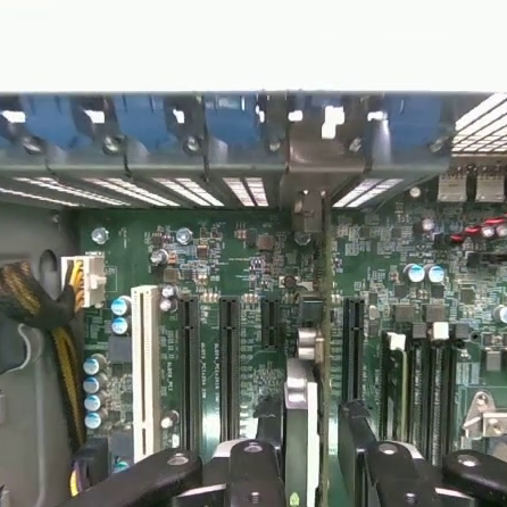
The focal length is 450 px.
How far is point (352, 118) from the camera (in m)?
0.112
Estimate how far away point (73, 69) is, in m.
0.070
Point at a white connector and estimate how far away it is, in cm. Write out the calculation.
Pixel: (94, 266)
Edge pixels: (82, 256), (85, 307)
Span in the image = sqrt((85 - 82)^2 + (307 - 256)^2) = 51 px
Real span: about 2.3 cm
Depth = focal length * real span / span in the image = 450 * 2.3 / 51 = 20.3 cm
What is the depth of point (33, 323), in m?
0.161
